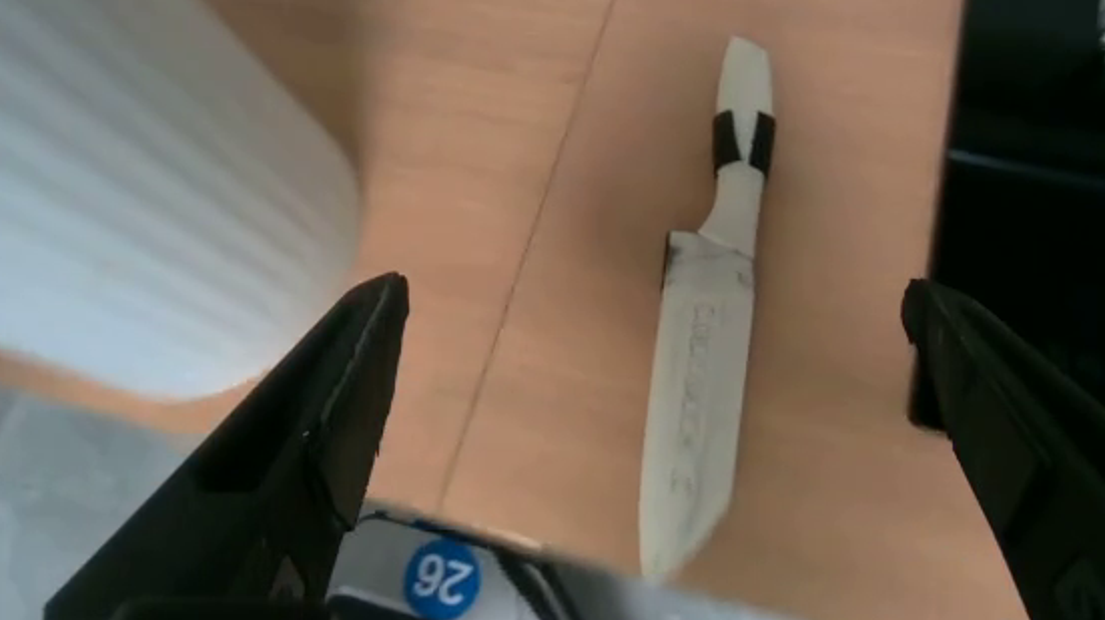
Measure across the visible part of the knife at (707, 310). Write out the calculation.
Physical size ≈ 4.2 cm
Edge pixels: (660, 305), (752, 315)
Apparent size = √((752 - 660)² + (315 - 305)²) = 93 px
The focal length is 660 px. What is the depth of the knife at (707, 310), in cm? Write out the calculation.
Depth = focal length · physical size / apparent size = 660 · 4.2 / 93 = 29.8 cm
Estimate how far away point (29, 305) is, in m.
0.22
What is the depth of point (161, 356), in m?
0.28
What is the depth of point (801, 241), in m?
0.31
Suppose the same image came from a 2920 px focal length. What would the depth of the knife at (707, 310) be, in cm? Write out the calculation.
Depth = focal length · physical size / apparent size = 2920 · 4.2 / 93 = 131.9 cm
